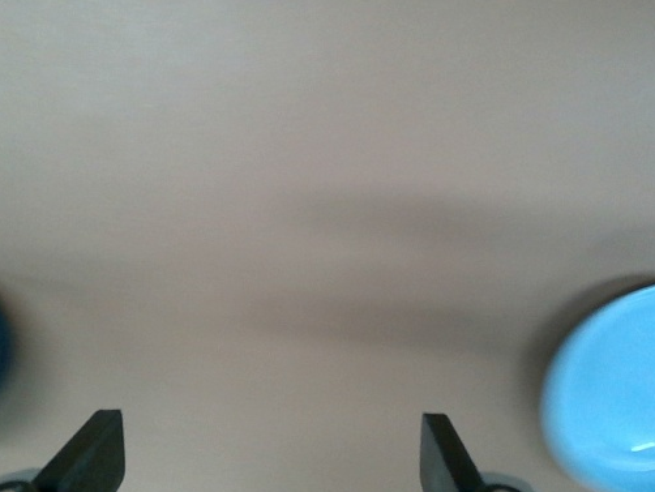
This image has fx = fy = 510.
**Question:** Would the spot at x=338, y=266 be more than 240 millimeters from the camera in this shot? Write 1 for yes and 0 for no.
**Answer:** 1

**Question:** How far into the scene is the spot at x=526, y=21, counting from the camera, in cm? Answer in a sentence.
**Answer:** The depth of the spot at x=526, y=21 is 36.7 centimeters.

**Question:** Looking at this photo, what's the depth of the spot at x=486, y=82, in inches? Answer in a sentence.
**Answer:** From the viewpoint of this photo, the spot at x=486, y=82 is 14.9 inches away.

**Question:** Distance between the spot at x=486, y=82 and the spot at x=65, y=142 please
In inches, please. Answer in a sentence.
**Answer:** The straight-line distance between the spot at x=486, y=82 and the spot at x=65, y=142 is 12.9 inches.

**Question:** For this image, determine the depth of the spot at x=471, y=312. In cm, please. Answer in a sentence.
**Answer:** Measured from the camera, the spot at x=471, y=312 is 41.9 centimeters away.

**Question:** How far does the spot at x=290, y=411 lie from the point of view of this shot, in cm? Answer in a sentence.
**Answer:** From the viewpoint of this photo, the spot at x=290, y=411 is 44.2 centimeters away.

